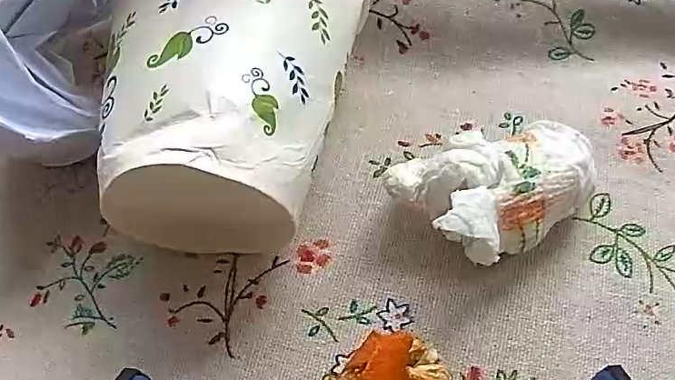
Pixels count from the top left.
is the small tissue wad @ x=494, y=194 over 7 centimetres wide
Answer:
nope
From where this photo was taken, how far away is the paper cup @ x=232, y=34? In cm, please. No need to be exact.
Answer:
13 centimetres.
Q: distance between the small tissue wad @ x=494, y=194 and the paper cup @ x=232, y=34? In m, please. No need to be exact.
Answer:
0.08 metres or so.
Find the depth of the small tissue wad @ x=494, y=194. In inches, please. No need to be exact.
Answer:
About 5 inches from the camera.
